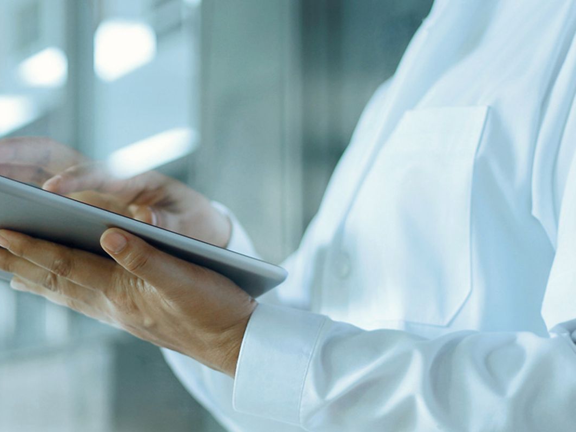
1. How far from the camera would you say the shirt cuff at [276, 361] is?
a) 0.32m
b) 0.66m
b) 0.66m
